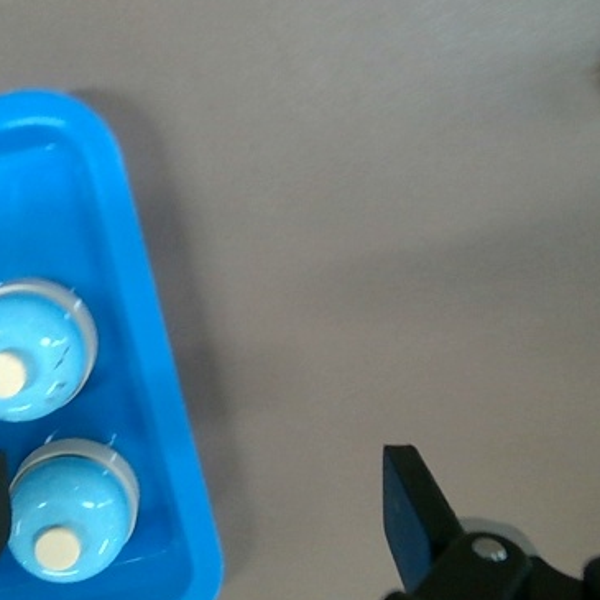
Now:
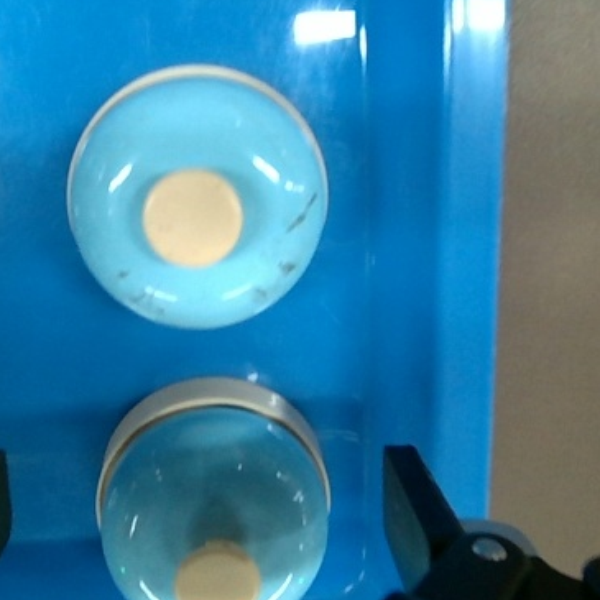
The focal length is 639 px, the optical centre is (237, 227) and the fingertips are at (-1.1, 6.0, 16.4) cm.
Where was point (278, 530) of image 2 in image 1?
[90, 519]
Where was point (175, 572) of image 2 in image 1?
[36, 548]
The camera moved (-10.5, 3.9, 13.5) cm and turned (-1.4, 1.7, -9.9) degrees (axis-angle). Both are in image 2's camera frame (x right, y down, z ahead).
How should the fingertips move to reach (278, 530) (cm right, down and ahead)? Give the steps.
In image 1: (90, 519)
Lens distortion: small
Without the rotation = (90, 519) rotated by (1.4, -1.7, 9.9) degrees = (25, 472)
Parallax in x = 25 - 278 = -253 px
Pixels from centre = 25 - 237 = -212 px
Depth = (focal length × move right - pixels from centre × move ahead) / parallax = (639 × (-10.5) - (-212) × 13.5) / (-253) = (-6709.5 - (-2862)) / (-253) = -3847.5 / (-253) = 15.2 cm
Right of the camera = (x - centre x) × depth / focal length = (278 - 237) × 15.2 / 639 = 1.0 cm
Down from the camera = (y - centre y) × depth / focal length = (530 - 227) × 15.2 / 639 = 7.2 cm
Offset = (right, down, depth) - fingertips = (1.0, 7.2, 15.2) - (-1.1, 6.0, 16.4) = (2.1, 1.2, -1.2) cm
Between the fingers? maybe
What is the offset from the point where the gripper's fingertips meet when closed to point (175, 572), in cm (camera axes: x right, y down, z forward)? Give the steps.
In image 1: (36, 548)
Lens distortion: small
Without the rotation = (36, 548) rotated by (1.4, -1.7, 9.9) degrees = (-34, 491)
Parallax in x = -34 - 175 = -209 px
Pixels from centre = -34 - 237 = -271 px
Depth = (focal length × move right - pixels from centre × move ahead) / parallax = (639 × (-10.5) - (-271) × 13.5) / (-209) = (-6709.5 - (-3658.5)) / (-209) = -3051 / (-209) = 14.6 cm
Right of the camera = (x - centre x) × depth / focal length = (175 - 237) × 14.6 / 639 = -1.4 cm
Down from the camera = (y - centre y) × depth / focal length = (572 - 227) × 14.6 / 639 = 7.9 cm
Offset = (right, down, depth) - fingertips = (-1.4, 7.9, 14.6) - (-1.1, 6.0, 16.4) = (-0.3, 1.9, -1.8) cm
Between the fingers? maybe
